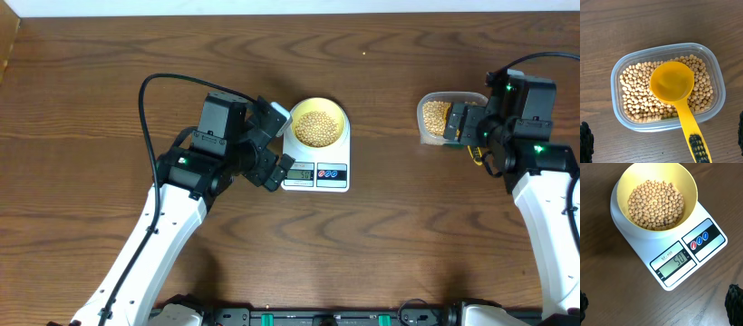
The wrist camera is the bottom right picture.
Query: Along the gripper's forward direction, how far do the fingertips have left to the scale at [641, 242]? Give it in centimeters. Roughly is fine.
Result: 17
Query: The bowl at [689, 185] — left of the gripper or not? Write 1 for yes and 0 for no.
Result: 0
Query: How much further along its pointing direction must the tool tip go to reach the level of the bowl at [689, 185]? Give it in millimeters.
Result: 180
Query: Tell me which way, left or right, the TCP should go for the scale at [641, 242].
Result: left
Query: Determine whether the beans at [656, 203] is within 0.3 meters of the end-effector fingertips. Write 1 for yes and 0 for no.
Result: 1
